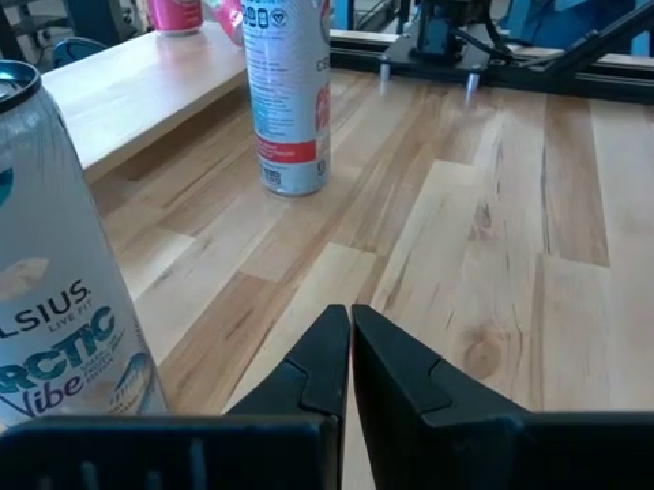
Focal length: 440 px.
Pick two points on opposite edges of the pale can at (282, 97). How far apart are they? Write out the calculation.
Actual size ~ 5.4 cm
Edge pixels: (252, 98), (329, 97)
Size in pixels = sqrt((329 - 252)**2 + (98 - 97)**2) = 77 px
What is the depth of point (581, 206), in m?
0.33
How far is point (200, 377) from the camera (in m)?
0.22
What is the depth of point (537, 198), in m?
0.34
